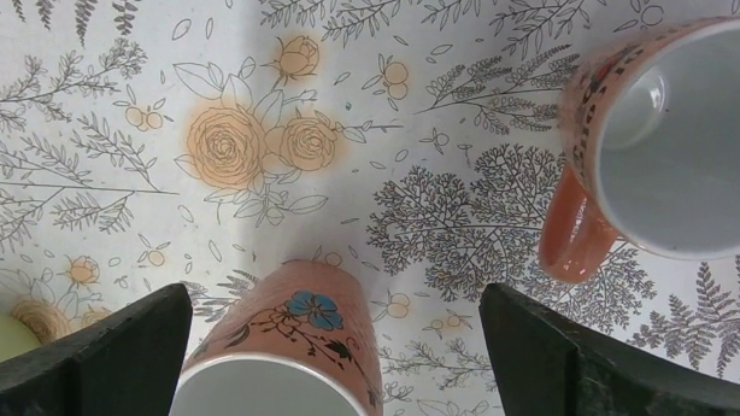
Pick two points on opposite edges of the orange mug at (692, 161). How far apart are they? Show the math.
True size ≈ 6.9 cm
Endpoints: (669, 27), (709, 258)
Apparent size = √((709 - 669)² + (258 - 27)²) = 234 px
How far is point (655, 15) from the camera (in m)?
0.211
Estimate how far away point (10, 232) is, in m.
0.292
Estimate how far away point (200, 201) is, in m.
0.269
